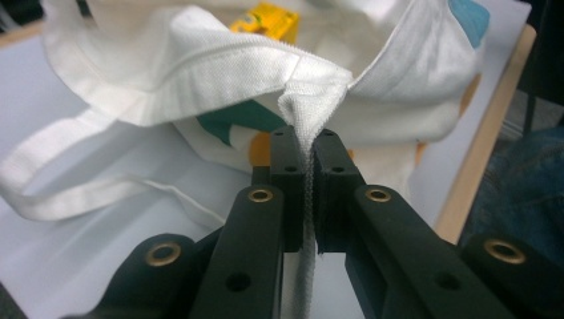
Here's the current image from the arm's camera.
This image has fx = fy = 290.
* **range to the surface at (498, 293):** 5.4 centimetres.
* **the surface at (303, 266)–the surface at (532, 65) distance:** 59.4 centimetres.
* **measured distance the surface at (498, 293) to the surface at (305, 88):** 9.0 centimetres.
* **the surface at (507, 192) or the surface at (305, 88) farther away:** The surface at (507, 192).
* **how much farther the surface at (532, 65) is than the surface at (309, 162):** 37.8 centimetres.
